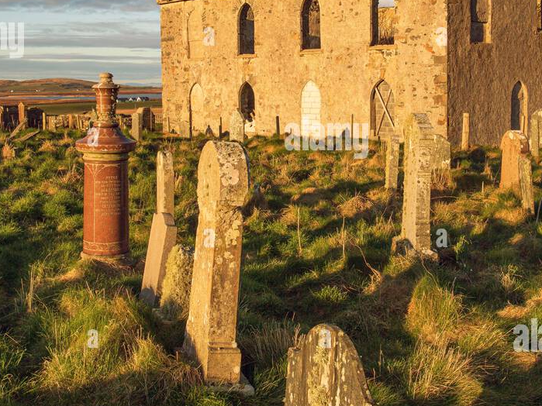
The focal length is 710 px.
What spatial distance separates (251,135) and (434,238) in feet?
49.6

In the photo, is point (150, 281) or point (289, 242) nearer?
point (150, 281)

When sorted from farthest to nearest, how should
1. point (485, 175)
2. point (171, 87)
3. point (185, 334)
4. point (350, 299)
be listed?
1. point (171, 87)
2. point (485, 175)
3. point (350, 299)
4. point (185, 334)

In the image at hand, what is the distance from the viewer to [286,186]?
14.0 m

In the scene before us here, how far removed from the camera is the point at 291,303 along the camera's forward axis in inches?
309

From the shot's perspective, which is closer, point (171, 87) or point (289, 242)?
point (289, 242)

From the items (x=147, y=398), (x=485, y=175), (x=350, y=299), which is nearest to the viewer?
(x=147, y=398)

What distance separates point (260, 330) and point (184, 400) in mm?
1446

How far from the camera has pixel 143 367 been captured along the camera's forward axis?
564cm

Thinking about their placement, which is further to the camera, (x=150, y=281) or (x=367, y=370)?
(x=150, y=281)

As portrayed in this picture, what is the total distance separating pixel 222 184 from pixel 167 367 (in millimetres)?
1526

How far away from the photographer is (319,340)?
3.97m

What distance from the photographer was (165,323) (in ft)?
22.1

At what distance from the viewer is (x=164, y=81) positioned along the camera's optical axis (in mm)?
28166

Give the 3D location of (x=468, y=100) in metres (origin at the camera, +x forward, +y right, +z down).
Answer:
(19.59, 5.61, -2.92)

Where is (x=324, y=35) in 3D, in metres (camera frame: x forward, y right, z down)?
(22.00, 1.69, -5.29)

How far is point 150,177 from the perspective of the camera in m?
13.8

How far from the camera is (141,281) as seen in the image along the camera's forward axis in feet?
27.9

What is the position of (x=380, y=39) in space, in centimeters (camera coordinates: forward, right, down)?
(2318, 365, -545)

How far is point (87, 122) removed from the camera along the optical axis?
24.3m

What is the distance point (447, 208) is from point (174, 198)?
181 inches

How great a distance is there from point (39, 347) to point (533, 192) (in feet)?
28.5

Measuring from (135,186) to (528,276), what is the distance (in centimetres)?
750
